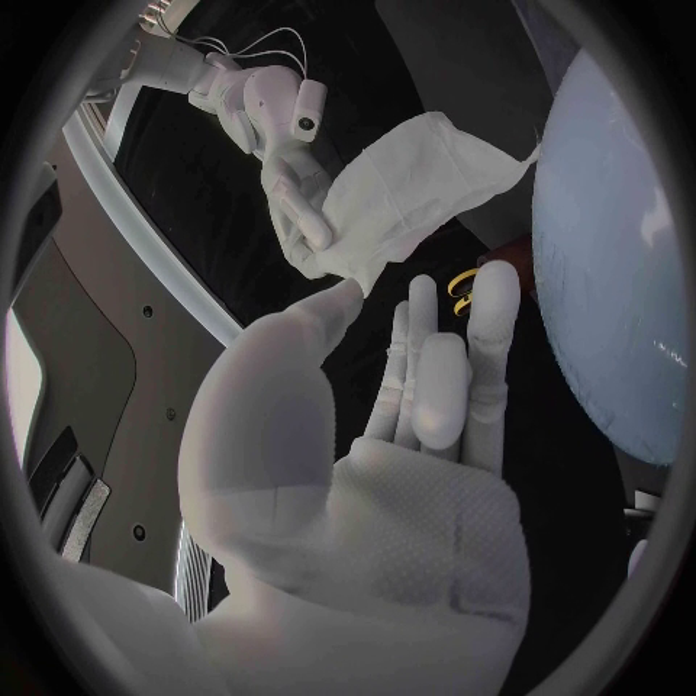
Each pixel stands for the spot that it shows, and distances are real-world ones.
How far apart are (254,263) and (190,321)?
0.573 meters

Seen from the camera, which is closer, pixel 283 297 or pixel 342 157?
pixel 342 157

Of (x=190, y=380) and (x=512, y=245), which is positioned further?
(x=190, y=380)

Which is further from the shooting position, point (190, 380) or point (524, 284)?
point (190, 380)

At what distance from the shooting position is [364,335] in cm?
94.6

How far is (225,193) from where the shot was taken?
2.944ft

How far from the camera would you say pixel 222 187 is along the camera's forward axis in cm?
87.4

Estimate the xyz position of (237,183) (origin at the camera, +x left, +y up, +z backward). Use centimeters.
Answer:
(65.2, 76.5, -87.7)

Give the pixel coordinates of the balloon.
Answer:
[615, 277]

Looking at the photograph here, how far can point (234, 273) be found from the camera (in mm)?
1226

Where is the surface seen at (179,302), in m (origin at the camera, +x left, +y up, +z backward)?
(1.185, 0.257, -1.050)

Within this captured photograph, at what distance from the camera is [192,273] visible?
1.152m

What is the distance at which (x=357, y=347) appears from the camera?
956 millimetres

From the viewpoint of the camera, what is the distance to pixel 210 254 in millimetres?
1116

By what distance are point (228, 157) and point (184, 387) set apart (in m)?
1.158

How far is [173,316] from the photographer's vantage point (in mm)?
1003

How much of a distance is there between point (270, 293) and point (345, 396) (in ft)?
2.941

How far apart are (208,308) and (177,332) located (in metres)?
0.295

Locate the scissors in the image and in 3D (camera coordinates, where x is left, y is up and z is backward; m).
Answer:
[464,283], at (-0.187, 0.085, -0.282)
